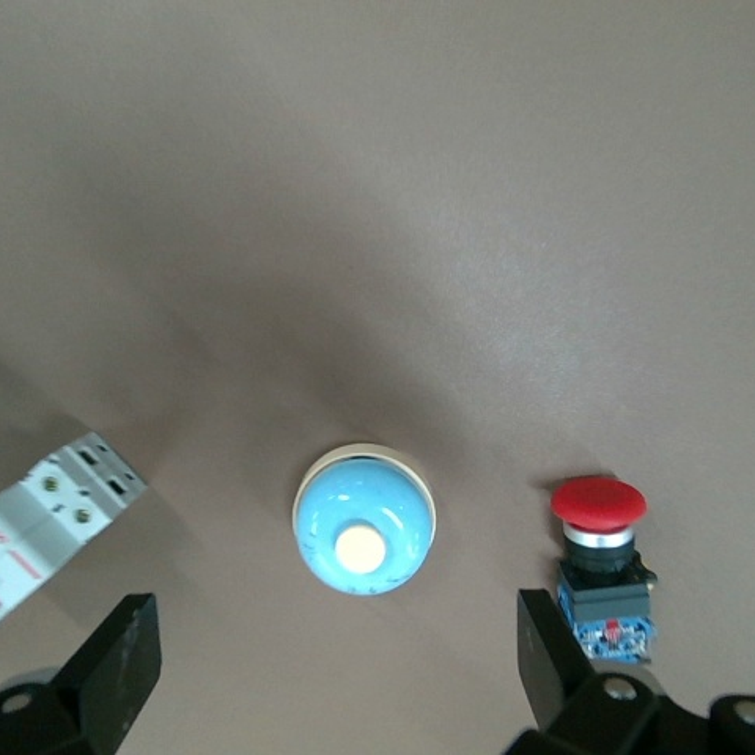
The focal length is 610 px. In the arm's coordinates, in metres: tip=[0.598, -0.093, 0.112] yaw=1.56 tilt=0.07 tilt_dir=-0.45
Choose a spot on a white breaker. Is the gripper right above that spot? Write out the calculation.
White breaker: pixel (22, 534)
Going straight down, the gripper lands at: (355, 490)
Offset right in the image ~ -0.122 m
Offset up in the image ~ -0.006 m
Image right, in the arm's axes = (cos(yaw), sin(yaw)) = (cos(1.56), sin(1.56)) = (0.011, 1.000)
Image up, in the arm's axes = (-sin(yaw), cos(yaw)) = (-1.000, 0.011)
Move = offset right * image right + offset up * image up = -0.122 * (0.011, 1.000) + (-0.006) * (-1.000, 0.011) = (0.005, -0.122) m
Goal = tip + move = (0.598, -0.093) + (0.005, -0.122) = (0.603, -0.215) m
Length of the move = sqrt(0.005**2 + (-0.122)**2) = 0.122 m
Lined up (within 0.02 m)? 0.122 >= 0.02, so no
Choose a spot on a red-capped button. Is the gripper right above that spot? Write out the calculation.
Red-capped button: pixel (600, 504)
Going straight down, the gripper lands at: (355, 490)
Offset right in the image ~ 0.101 m
Offset up in the image ~ -0.008 m
Image right, in the arm's axes = (cos(yaw), sin(yaw)) = (cos(1.56), sin(1.56)) = (0.011, 1.000)
Image up, in the arm's axes = (-sin(yaw), cos(yaw)) = (-1.000, 0.011)
Move = offset right * image right + offset up * image up = 0.101 * (0.011, 1.000) + (-0.008) * (-1.000, 0.011) = (0.009, 0.101) m
Goal = tip + move = (0.598, -0.093) + (0.009, 0.101) = (0.607, 0.008) m
Length of the move = sqrt(0.009**2 + 0.101**2) = 0.101 m
Lined up (within 0.02 m)? 0.101 >= 0.02, so no
